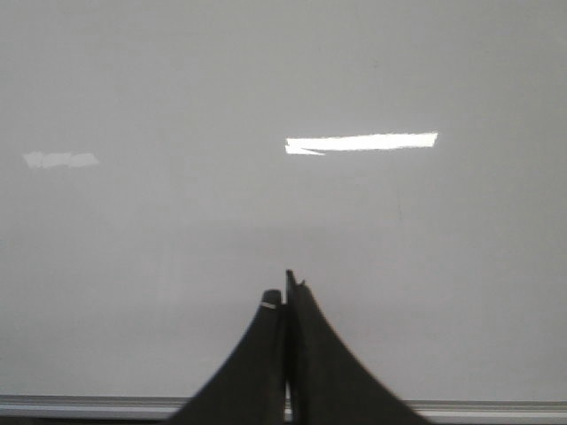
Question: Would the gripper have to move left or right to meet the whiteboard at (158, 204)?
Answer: left

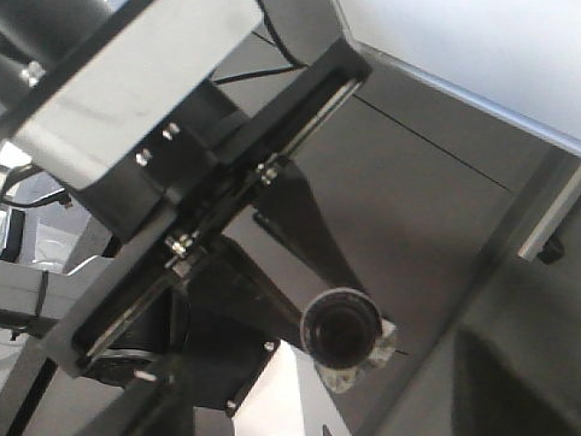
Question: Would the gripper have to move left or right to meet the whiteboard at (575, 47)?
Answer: right

